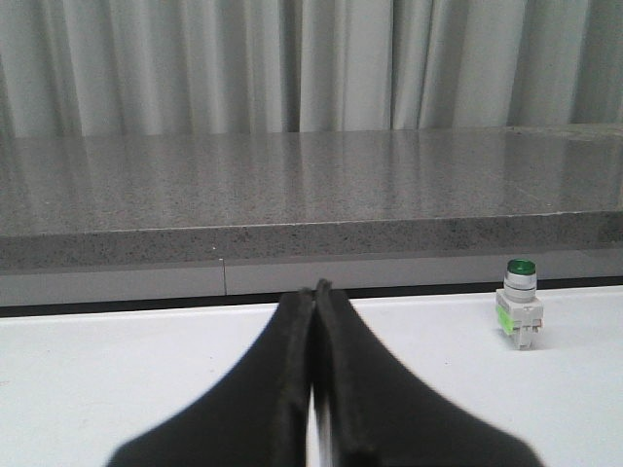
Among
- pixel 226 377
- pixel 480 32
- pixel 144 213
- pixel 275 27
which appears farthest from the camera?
pixel 480 32

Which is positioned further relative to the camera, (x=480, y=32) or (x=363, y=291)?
(x=480, y=32)

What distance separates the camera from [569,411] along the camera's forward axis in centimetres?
37.4

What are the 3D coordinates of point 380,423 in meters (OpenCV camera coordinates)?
(0.009, 0.028, 0.063)

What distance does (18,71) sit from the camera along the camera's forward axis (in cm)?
104.2

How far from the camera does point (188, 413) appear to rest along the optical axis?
68 mm

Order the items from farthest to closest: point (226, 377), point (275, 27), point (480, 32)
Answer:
point (480, 32)
point (275, 27)
point (226, 377)

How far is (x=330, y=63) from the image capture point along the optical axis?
1111mm

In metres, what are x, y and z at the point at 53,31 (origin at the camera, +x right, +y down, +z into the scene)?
(-0.564, -0.392, 1.047)

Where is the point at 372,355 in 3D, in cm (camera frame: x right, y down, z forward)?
(1.1, 2.6, 8.5)

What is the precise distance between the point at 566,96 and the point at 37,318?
119.2 centimetres

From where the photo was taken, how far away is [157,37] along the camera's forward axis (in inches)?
41.43

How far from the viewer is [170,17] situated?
1059 mm

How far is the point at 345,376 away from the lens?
77mm

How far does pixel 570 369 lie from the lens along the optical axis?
422mm

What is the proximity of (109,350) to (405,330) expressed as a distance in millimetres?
292

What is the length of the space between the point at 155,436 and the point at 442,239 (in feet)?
1.617

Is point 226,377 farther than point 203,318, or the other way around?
point 203,318

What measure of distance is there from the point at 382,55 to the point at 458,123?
0.274 metres

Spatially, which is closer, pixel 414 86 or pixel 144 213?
pixel 144 213

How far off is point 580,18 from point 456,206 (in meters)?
0.833

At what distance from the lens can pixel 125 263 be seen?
0.516 metres

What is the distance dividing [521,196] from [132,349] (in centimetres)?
47.7
